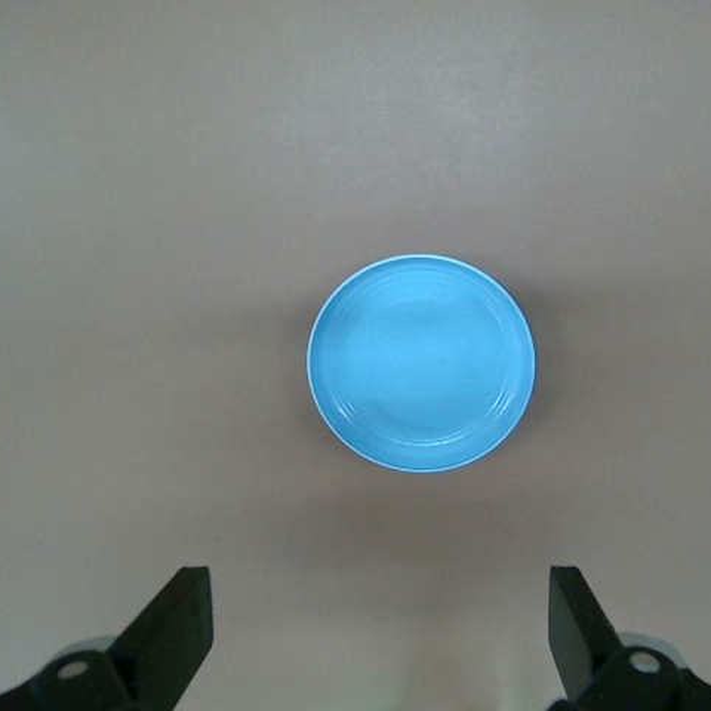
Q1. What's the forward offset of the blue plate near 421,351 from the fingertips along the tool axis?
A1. 35.7 cm

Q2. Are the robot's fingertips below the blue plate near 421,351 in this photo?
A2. yes

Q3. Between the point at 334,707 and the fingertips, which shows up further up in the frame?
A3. the fingertips

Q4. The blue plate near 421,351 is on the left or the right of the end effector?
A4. right

